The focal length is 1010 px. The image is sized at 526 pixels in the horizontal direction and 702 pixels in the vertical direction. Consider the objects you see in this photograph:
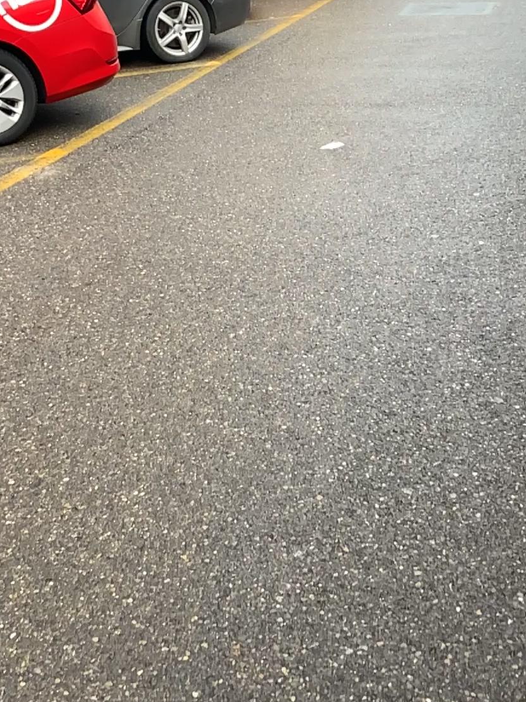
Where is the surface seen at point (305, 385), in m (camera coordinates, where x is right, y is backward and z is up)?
(0.14, -3.29, -0.11)

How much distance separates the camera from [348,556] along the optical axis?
2478 millimetres

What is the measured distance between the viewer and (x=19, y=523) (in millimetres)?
2632

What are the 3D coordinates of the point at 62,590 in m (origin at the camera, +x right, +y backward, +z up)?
(-0.46, -2.39, -0.55)

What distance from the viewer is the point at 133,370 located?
3.43 metres

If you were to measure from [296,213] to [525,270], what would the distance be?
1224 mm

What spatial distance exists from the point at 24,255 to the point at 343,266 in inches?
56.4

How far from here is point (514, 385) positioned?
3.23 meters

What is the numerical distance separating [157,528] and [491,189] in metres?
3.00

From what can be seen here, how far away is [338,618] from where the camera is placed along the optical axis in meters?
2.28

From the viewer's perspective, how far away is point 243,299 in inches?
156

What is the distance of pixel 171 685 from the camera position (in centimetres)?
211

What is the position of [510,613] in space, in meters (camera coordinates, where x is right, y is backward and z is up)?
(0.54, -2.28, -0.57)

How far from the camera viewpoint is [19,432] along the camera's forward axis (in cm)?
306

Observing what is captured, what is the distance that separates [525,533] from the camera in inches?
99.9
